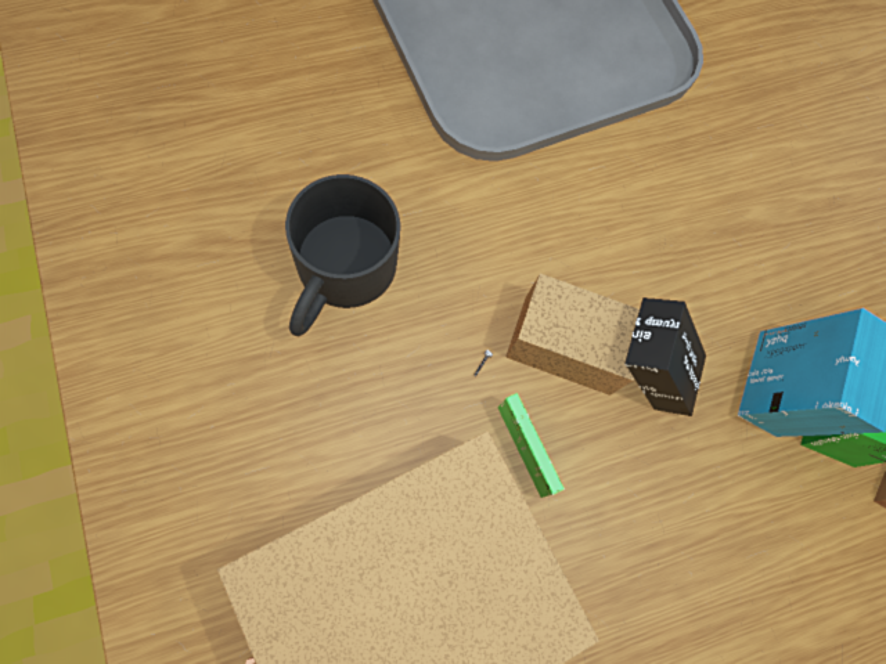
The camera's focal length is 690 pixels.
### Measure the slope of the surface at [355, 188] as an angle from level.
90 deg

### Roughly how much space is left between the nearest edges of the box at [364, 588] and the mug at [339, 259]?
0.126 m

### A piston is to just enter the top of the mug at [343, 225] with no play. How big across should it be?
0.077 m

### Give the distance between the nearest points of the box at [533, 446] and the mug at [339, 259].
0.129 m

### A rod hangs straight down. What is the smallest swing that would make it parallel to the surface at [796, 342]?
16 deg

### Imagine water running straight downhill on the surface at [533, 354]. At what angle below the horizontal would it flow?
90 deg

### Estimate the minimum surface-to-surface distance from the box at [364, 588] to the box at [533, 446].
0.026 m

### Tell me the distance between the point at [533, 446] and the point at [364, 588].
0.153 m

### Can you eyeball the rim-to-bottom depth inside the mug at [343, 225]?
0.062 m

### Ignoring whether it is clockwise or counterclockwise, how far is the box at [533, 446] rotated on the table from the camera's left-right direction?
65 deg

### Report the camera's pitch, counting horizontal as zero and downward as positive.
72 deg

